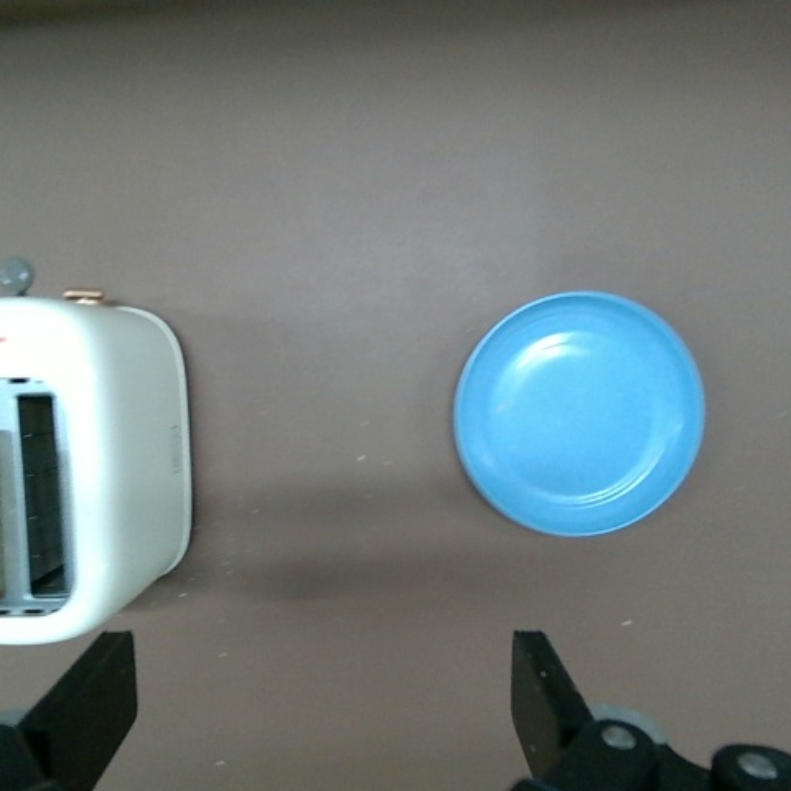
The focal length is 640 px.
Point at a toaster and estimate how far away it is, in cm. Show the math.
Pixel: (73, 378)
Opposite edges: (39, 297), (61, 637)
Apparent span = sqrt((61 - 39)**2 + (637 - 297)**2) = 341 px
Actual span ~ 21.4 cm
Depth = focal length * actual span / apparent span = 640 * 21.4 / 341 = 40.2 cm
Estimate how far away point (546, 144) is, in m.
0.527
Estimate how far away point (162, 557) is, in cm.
49.2
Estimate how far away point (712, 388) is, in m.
0.533
